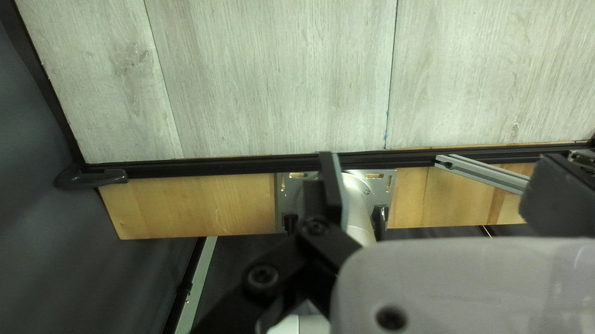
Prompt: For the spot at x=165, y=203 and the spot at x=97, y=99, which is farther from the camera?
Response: spot at x=165, y=203

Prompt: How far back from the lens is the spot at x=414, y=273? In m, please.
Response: 0.07

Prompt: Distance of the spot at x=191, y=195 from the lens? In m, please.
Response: 0.55

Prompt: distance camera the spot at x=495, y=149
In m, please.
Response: 0.49

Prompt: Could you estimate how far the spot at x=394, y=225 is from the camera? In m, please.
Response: 0.58

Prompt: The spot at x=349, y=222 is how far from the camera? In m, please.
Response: 0.42

